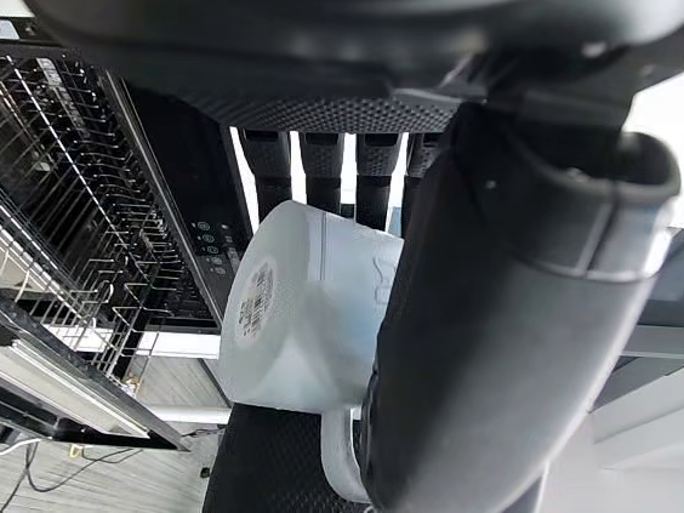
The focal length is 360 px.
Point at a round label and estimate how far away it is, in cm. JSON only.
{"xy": [251, 318], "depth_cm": 12.1}
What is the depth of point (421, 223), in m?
0.057
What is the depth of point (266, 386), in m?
0.104
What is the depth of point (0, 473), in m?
0.924
